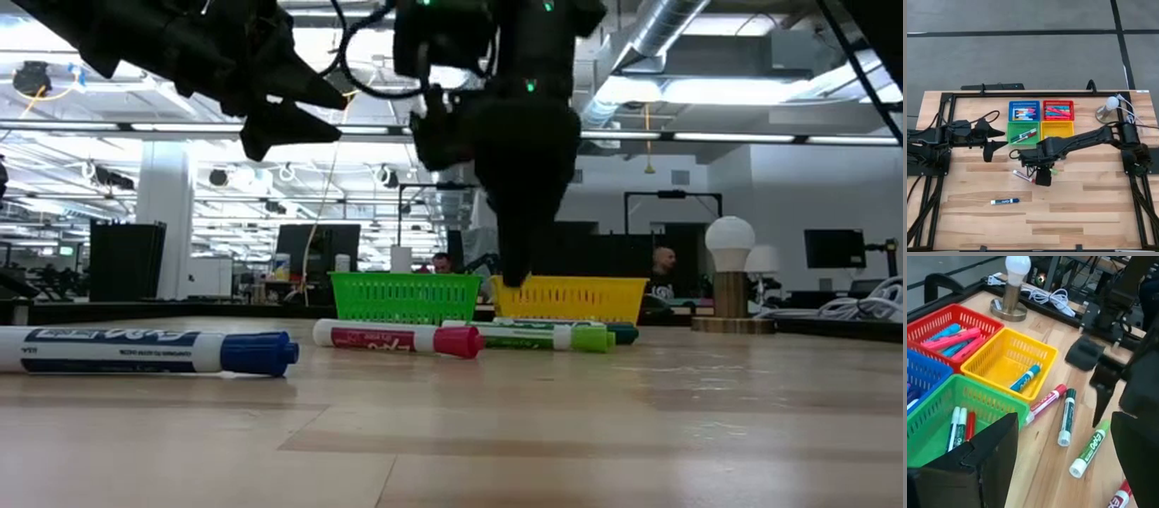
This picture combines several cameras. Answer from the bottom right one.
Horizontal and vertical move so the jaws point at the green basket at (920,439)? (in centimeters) left: 16.2 centimeters; down: 9.9 centimeters
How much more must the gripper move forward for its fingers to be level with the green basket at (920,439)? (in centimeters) 13.4 centimeters
